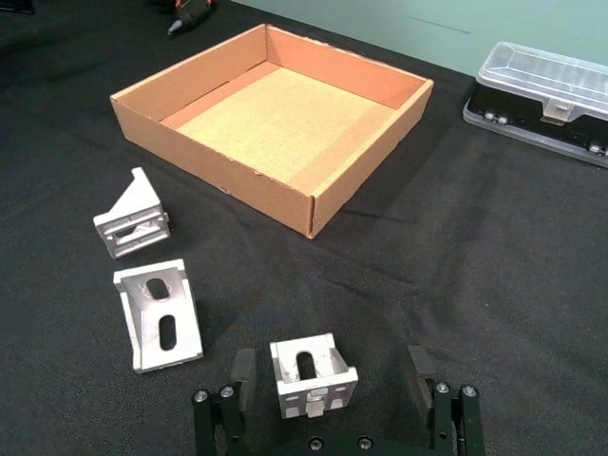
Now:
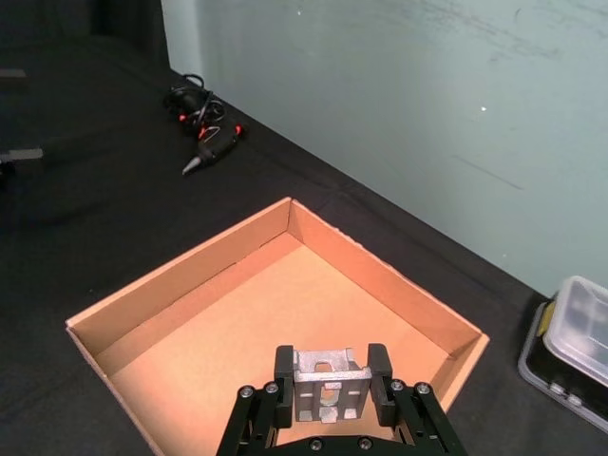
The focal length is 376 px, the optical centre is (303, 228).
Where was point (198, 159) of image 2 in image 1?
[179, 21]
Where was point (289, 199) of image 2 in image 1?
[264, 25]
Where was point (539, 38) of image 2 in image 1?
out of view
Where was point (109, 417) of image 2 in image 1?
[157, 164]
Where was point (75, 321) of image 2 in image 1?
[117, 96]
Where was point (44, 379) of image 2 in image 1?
[101, 151]
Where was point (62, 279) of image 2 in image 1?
[92, 103]
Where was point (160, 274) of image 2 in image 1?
[172, 70]
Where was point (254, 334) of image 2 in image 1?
[254, 115]
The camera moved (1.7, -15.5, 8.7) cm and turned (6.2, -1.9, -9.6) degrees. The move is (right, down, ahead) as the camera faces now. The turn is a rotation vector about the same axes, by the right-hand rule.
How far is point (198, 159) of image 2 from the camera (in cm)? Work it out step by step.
In image 1: (179, 21)
Lens distortion: small
With the camera's turn undone = (179, 21) rotated by (-6.2, 1.9, 9.6) degrees = (229, 57)
Shift in y = 57 - 159 = -102 px
Pixels from centre = 57 - 228 = -171 px
Depth = (focal length * move down - pixels from centre * move ahead) / shift = (376 * (-15.5) - (-171) * 8.7) / (-102) = (-5828 - (-1487.7)) / (-102) = -4340.3 / (-102) = 42.6 cm
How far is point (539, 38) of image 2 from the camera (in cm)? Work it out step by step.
In image 1: out of view, so can't triangulate
Estimated depth ≈ 48.9 cm
